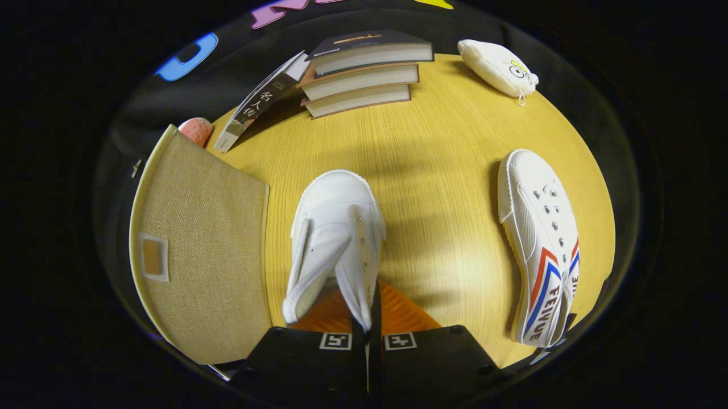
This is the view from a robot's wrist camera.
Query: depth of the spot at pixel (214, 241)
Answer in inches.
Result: 5.5
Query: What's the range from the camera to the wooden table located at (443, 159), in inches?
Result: 7.8
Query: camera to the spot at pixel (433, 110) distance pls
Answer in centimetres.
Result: 22.7
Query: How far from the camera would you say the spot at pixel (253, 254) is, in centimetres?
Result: 19.8
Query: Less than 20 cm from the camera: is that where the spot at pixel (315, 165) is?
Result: Nope.
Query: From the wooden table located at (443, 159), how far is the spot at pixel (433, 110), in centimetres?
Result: 10.7
